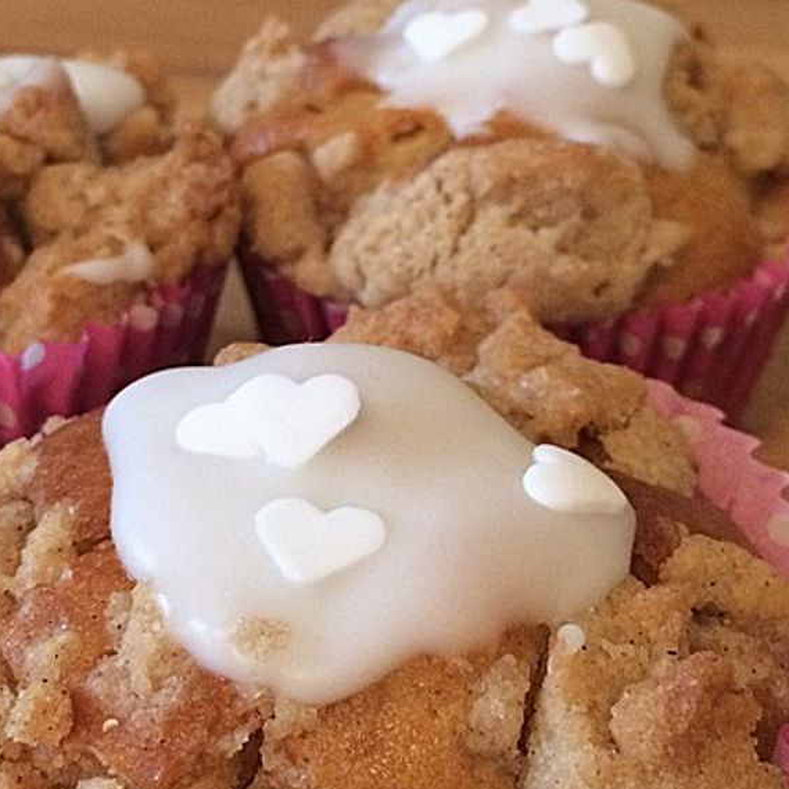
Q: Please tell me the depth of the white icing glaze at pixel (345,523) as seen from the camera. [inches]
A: ~6.9 in
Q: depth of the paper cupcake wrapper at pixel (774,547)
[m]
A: ~0.200 m
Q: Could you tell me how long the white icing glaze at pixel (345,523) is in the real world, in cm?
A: ~3.7 cm
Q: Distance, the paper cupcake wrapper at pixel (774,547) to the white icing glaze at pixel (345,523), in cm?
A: ~4.4 cm
